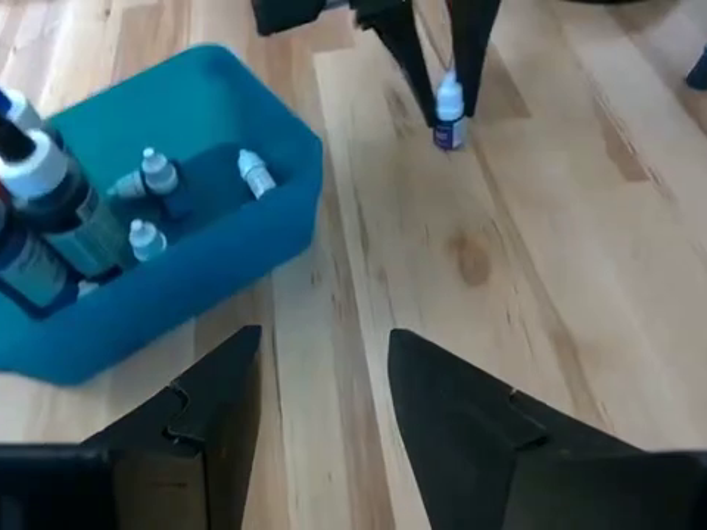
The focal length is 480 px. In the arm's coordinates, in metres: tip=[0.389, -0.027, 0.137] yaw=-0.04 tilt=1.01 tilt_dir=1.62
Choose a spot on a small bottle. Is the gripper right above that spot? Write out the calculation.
Small bottle: at (59, 205)
Spot straight below the gripper: (355, 484)
Gap right in the picture ≈ -0.123 m
Gap up in the picture ≈ 0.105 m
Picture right, in the arm's axes = (cos(yaw), sin(yaw)) = (cos(-0.04), sin(-0.04)) = (0.999, -0.040)
Picture up, in the arm's axes = (-sin(yaw), cos(yaw)) = (0.040, 0.999)
Move = gap right × picture right + gap up × picture up = -0.123 × (0.999, -0.040) + 0.105 × (0.040, 0.999) = (-0.119, 0.110) m
Goal = tip + move = (0.389, -0.027) + (-0.119, 0.110) = (0.270, 0.083) m
Distance to move = √((-0.119)² + 0.110²) = 0.162 m
Lined up (within 0.02 m)? 0.162 ≥ 0.02, so no
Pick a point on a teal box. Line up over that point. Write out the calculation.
Teal box: at (193, 109)
Spot straight below the gripper: (355, 484)
Gap right in the picture ≈ -0.087 m
Gap up in the picture ≈ 0.227 m
Picture right, in the arm's axes = (cos(yaw), sin(yaw)) = (cos(-0.04), sin(-0.04)) = (0.999, -0.040)
Picture up, in the arm's axes = (-sin(yaw), cos(yaw)) = (0.040, 0.999)
Move = gap right × picture right + gap up × picture up = -0.087 × (0.999, -0.040) + 0.227 × (0.040, 0.999) = (-0.078, 0.230) m
Goal = tip + move = (0.389, -0.027) + (-0.078, 0.230) = (0.311, 0.203) m
Distance to move = √((-0.078)² + 0.230²) = 0.243 m
Lined up already (within 0.02 m)? 0.243 ≥ 0.02, so no
